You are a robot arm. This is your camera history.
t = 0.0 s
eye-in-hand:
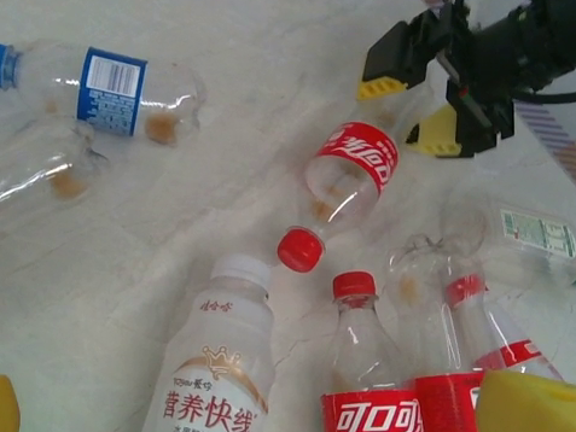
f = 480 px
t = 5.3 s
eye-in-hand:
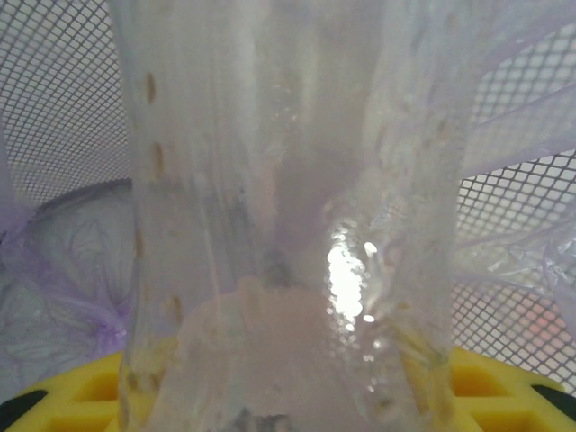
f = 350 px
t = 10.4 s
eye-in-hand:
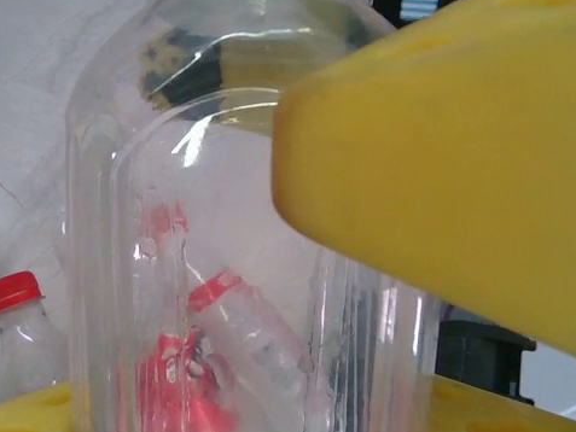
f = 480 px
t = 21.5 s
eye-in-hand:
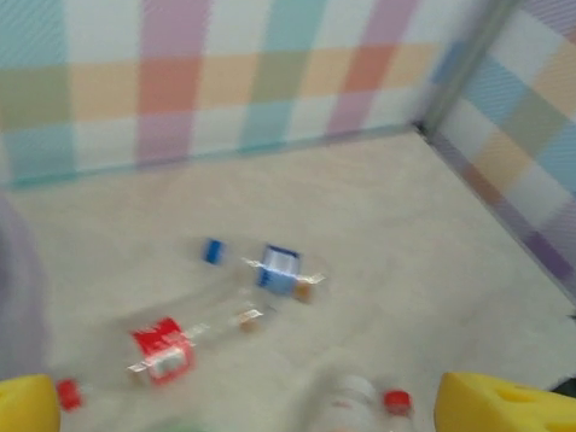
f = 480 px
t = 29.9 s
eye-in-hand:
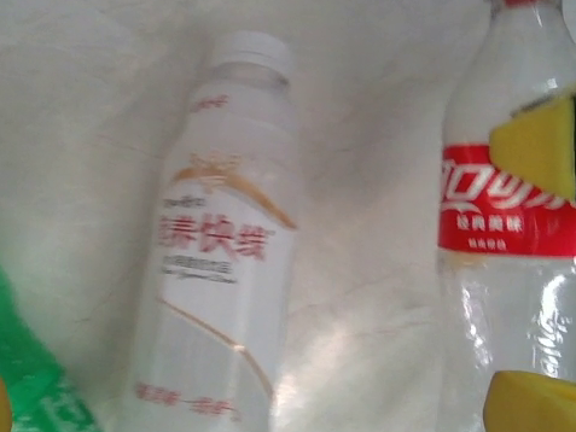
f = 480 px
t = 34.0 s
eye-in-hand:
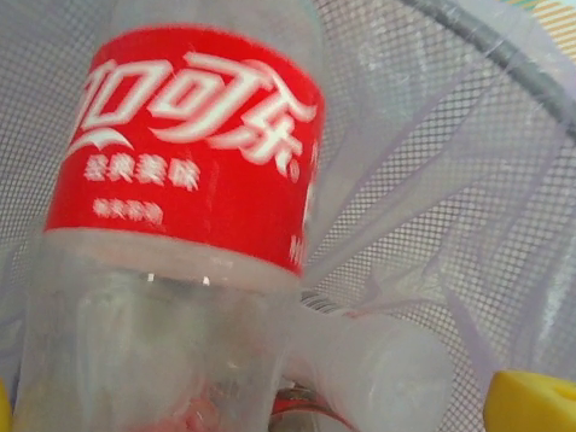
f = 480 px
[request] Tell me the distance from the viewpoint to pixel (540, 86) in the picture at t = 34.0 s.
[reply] 0.171 metres
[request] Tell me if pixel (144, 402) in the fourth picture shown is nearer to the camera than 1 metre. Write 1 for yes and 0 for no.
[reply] 1
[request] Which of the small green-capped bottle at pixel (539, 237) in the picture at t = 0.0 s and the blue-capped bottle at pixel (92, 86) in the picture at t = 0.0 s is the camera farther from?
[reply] The small green-capped bottle
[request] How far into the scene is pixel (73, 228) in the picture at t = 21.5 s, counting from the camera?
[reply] 0.585 metres
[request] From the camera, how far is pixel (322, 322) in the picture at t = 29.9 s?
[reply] 0.274 metres
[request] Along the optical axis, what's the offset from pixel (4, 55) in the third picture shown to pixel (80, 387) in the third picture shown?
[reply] -0.256 metres
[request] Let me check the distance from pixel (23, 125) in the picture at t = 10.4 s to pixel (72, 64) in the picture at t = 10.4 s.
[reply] 0.071 metres
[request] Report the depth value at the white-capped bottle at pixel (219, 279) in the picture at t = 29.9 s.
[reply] 0.189 metres
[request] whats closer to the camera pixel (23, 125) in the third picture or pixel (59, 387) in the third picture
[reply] Pixel (59, 387) in the third picture
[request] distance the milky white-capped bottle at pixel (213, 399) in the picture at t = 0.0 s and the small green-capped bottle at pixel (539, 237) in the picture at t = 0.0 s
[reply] 0.306 metres
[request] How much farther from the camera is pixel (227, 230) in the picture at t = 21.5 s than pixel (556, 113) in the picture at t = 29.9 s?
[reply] 0.495 metres
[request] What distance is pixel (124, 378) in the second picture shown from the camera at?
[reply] 0.071 metres
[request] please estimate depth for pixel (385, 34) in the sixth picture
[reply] 0.180 metres
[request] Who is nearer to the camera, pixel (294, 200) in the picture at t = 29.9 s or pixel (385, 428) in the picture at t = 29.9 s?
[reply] Pixel (294, 200) in the picture at t = 29.9 s
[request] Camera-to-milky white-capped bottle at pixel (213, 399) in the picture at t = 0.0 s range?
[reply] 0.244 metres
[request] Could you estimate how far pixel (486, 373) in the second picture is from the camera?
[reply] 0.067 metres
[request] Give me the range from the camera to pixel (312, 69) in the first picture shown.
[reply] 0.484 metres
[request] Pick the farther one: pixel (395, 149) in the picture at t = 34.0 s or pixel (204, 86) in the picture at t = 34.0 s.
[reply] Pixel (395, 149) in the picture at t = 34.0 s
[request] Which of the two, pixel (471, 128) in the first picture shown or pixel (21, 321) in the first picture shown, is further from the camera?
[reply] Pixel (471, 128) in the first picture shown
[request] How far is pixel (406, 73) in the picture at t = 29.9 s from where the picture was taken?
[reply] 0.321 metres
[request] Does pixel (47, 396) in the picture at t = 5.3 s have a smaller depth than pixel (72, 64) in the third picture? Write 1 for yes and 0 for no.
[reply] 1
